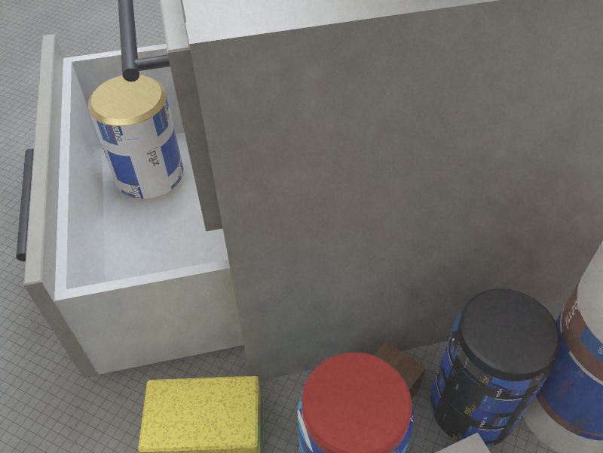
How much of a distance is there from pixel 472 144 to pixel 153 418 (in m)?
0.316

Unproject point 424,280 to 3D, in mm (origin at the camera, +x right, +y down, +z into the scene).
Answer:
(95, 41, 479)

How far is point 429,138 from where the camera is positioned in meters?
0.360

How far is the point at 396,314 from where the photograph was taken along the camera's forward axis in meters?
0.510

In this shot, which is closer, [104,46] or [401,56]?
[401,56]

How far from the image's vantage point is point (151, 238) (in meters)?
0.625

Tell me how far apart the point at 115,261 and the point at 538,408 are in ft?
1.315

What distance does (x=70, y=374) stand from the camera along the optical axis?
55.5 centimetres

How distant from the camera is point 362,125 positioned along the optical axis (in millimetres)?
340

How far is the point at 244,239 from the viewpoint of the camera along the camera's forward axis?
15.49 inches

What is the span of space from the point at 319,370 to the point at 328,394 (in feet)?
0.057

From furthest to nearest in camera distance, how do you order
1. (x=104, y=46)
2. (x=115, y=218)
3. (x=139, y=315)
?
(x=104, y=46) > (x=115, y=218) > (x=139, y=315)

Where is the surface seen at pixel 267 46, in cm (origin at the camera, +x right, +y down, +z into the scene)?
(-1.6, -8.3, 28.9)

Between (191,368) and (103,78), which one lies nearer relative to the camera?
(191,368)

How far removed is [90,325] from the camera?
0.478 metres

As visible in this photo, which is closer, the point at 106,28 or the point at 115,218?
the point at 115,218

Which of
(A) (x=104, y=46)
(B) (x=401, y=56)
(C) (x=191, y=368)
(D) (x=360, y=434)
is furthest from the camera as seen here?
(A) (x=104, y=46)

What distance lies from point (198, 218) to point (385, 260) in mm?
257

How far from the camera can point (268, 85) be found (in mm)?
306

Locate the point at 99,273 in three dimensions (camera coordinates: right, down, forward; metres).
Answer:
(-0.186, 0.043, 0.572)

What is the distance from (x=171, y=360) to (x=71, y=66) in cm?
30.7

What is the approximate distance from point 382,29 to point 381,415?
23.1cm

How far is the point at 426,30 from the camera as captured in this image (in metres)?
0.301
